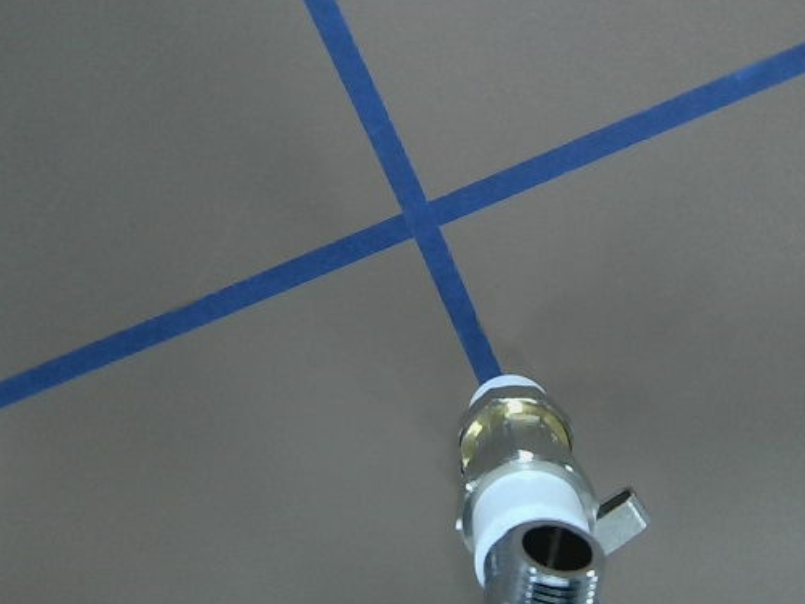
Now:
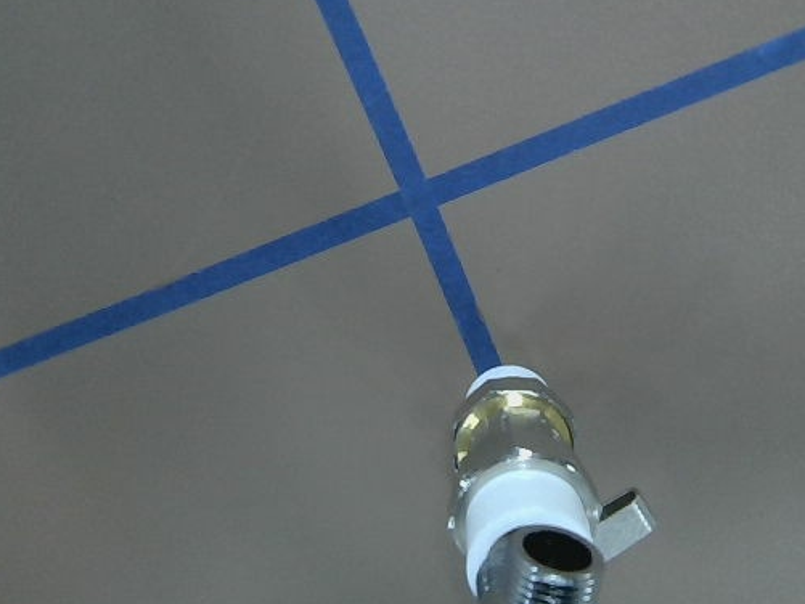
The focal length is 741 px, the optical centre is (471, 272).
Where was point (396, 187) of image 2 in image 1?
[399, 209]
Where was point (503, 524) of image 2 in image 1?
[506, 522]
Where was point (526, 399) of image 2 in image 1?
[526, 406]
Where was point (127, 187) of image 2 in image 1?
[146, 215]
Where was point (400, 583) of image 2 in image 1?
[410, 585]
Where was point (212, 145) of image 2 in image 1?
[226, 174]
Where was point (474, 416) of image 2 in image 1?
[478, 424]
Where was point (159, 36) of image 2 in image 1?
[175, 73]
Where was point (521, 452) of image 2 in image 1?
[522, 454]
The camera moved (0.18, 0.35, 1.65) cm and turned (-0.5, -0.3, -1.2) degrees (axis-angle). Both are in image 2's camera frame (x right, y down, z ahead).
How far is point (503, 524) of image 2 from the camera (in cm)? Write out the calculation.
In image 1: (506, 522)
Lens distortion: small
Corrected for the turn = (506, 522) rotated by (0.5, 0.3, 1.2) degrees = (505, 516)
Parallax in y = 516 - 524 = -8 px, too small to triangulate
Depth by eye ≈ 17.9 cm
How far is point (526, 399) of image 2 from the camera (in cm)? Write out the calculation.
In image 1: (526, 406)
Lens distortion: small
Corrected for the turn = (526, 406) rotated by (0.5, 0.3, 1.2) degrees = (527, 401)
Parallax in y = 401 - 399 = 2 px, too small to triangulate
Depth by eye ≈ 24.0 cm
